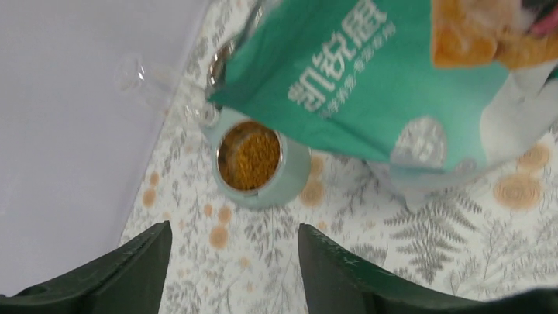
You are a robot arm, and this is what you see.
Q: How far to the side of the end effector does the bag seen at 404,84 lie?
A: right by 10.0 cm
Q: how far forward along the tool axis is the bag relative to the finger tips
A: 9.1 cm
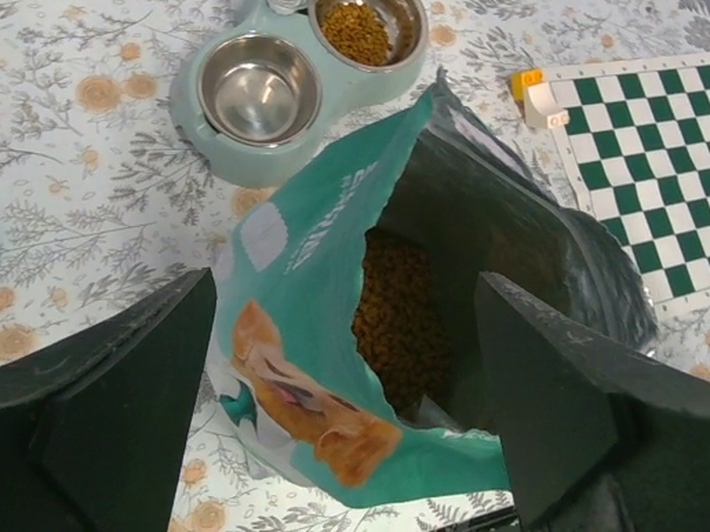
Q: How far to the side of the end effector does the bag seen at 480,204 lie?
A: right by 6.2 cm
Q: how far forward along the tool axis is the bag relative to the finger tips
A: 9.7 cm
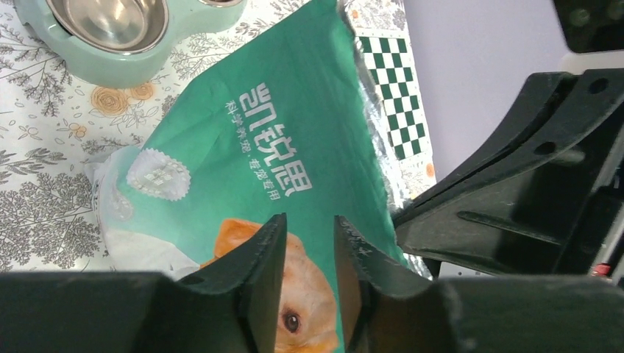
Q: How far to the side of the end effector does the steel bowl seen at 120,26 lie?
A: left by 23.7 cm
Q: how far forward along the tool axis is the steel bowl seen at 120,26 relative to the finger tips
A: 31.2 cm
